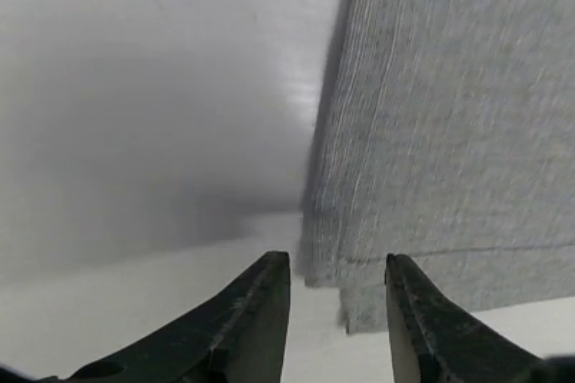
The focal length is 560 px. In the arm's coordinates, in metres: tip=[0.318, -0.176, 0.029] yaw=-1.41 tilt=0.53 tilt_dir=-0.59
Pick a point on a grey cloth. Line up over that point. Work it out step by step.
Grey cloth: pixel (569, 107)
Where the gripper would land: (312, 223)
Error right in the image: about 0.089 m
Error up in the image: about 0.024 m
Image right, in the arm's axes = (cos(yaw), sin(yaw)) = (cos(-1.41), sin(-1.41)) = (0.160, -0.987)
Image up, in the arm's axes = (-sin(yaw), cos(yaw)) = (0.987, 0.160)
Move = error right * image right + error up * image up = 0.089 * (0.160, -0.987) + 0.024 * (0.987, 0.160) = (0.038, -0.084) m
New position = tip + move = (0.318, -0.176) + (0.038, -0.084) = (0.356, -0.260) m
Length of the move = sqrt(0.038^2 + (-0.084)^2) = 0.092 m
Lined up before the move (within 0.02 m)? 0.092 >= 0.02, so no
